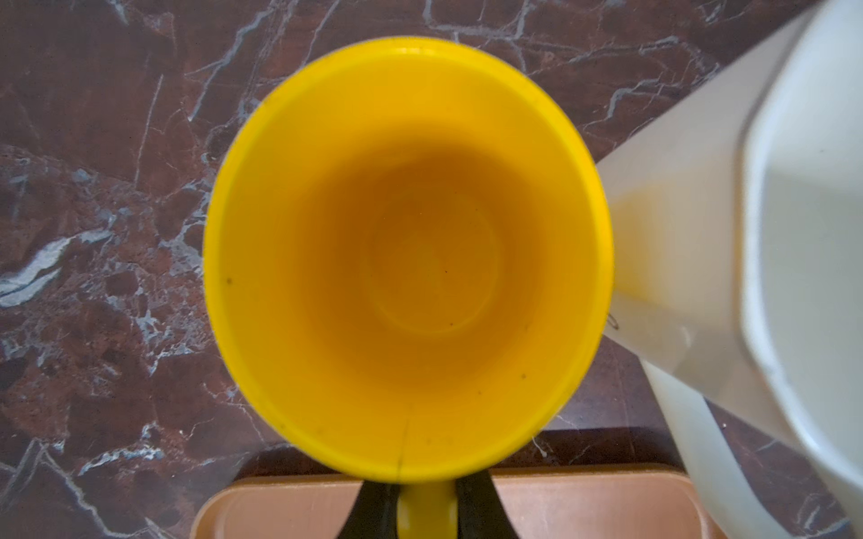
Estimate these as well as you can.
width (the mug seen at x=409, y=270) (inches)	3.2
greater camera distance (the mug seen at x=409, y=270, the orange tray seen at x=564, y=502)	orange tray
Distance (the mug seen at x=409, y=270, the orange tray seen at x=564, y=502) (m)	0.135
